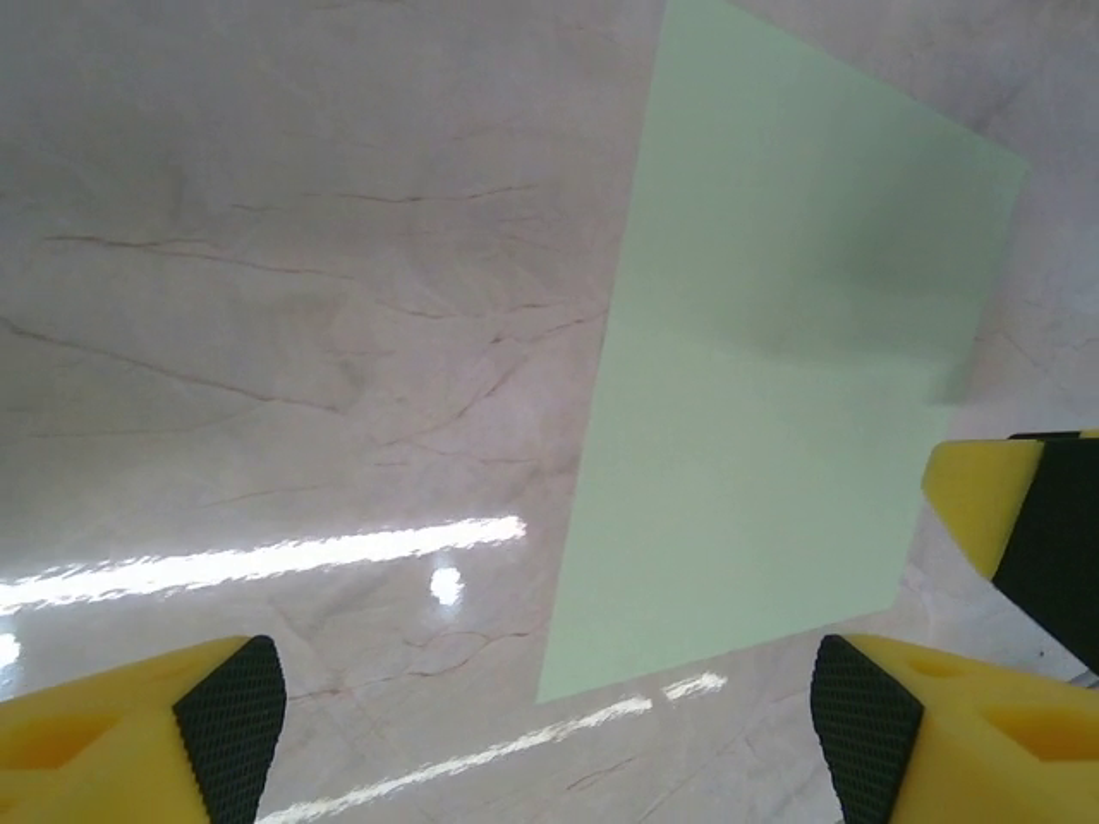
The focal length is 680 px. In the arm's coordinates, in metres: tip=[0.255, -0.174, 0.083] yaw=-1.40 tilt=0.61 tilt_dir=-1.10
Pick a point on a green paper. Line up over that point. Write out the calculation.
Green paper: pixel (818, 227)
Where the gripper would land: (369, 504)
Error right in the image ≈ 0.142 m
Error up in the image ≈ 0.057 m
Image right, in the arm's axes = (cos(yaw), sin(yaw)) = (cos(-1.40), sin(-1.40)) = (0.170, -0.985)
Image up, in the arm's axes = (-sin(yaw), cos(yaw)) = (0.985, 0.170)
Move = error right · image right + error up · image up = 0.142 · (0.170, -0.985) + 0.057 · (0.985, 0.170) = (0.080, -0.130) m
Target = tip + move = (0.255, -0.174) + (0.080, -0.130) = (0.335, -0.304) m
Length of the move = √(0.080² + (-0.130)²) = 0.153 m
Lined up already (within 0.02 m)? 0.153 ≥ 0.02, so no
